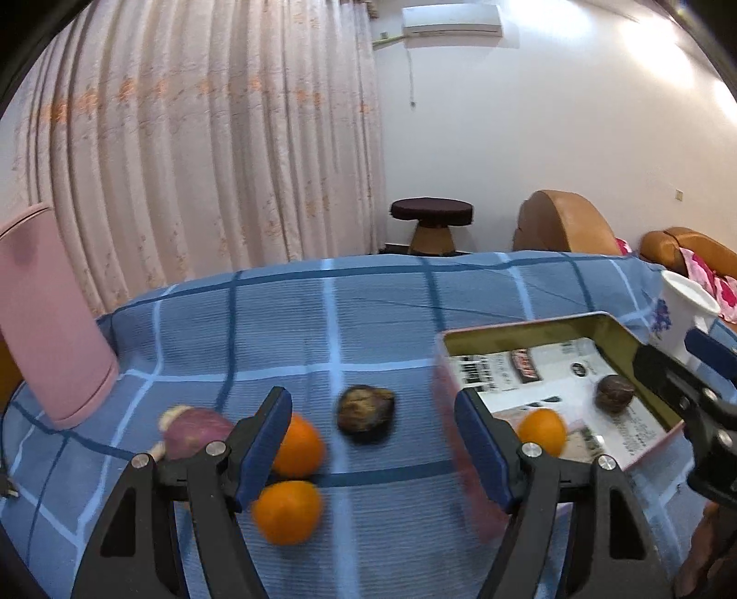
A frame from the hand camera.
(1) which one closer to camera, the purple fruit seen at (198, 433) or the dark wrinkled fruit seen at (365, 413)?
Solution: The purple fruit
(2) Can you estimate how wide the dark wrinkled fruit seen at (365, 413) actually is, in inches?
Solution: 1.5 inches
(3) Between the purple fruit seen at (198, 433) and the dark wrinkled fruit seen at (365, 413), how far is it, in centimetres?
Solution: 10.4 centimetres
